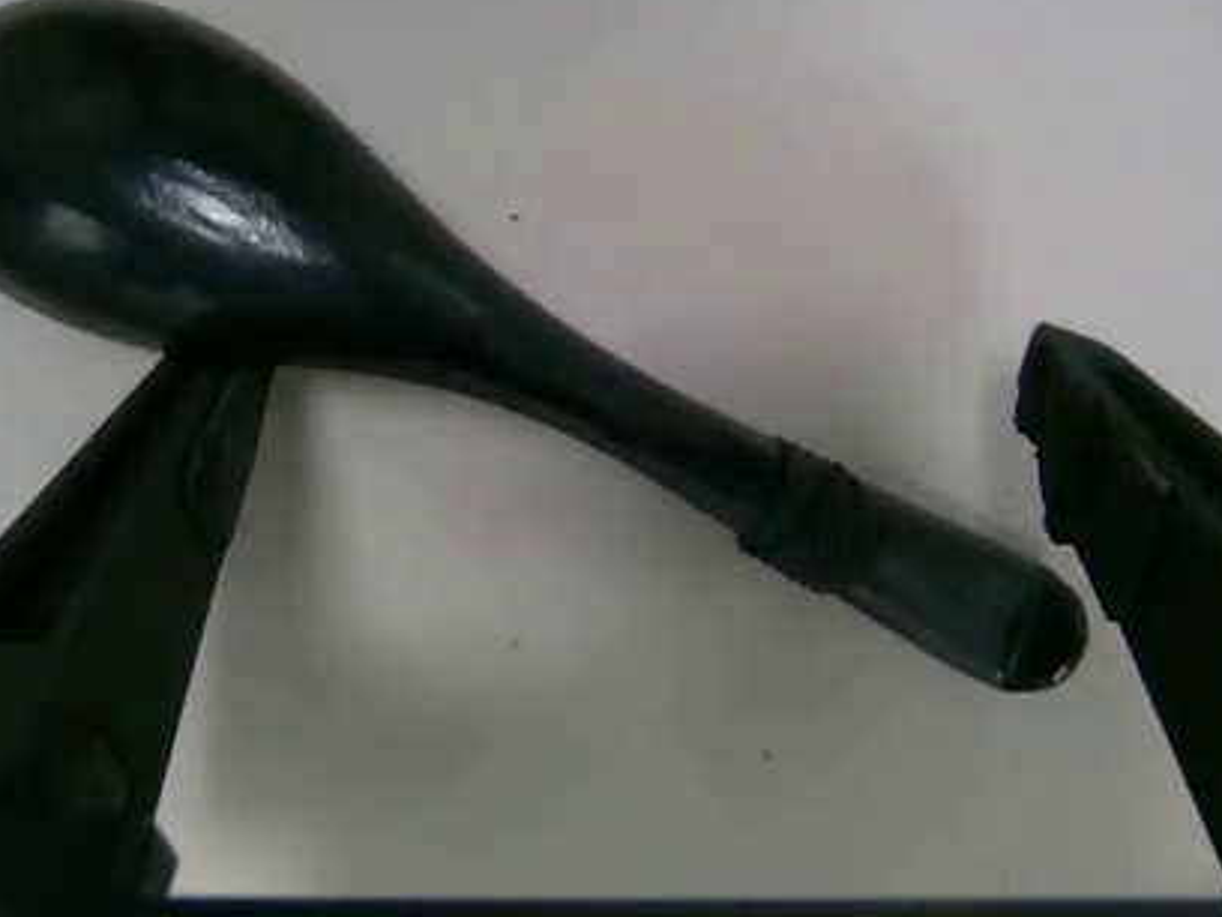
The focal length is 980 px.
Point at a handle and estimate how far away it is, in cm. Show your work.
Location: (938, 585)
Edge pixels: (891, 629), (945, 521)
Span in the image = sqrt((945 - 891)^2 + (629 - 521)^2) = 121 px
Physical span ≈ 1.3 cm
Depth = focal length * physical span / span in the image = 980 * 1.3 / 121 = 10.5 cm
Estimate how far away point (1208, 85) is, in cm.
12.3
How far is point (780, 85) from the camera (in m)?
0.11
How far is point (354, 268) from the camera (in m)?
0.10
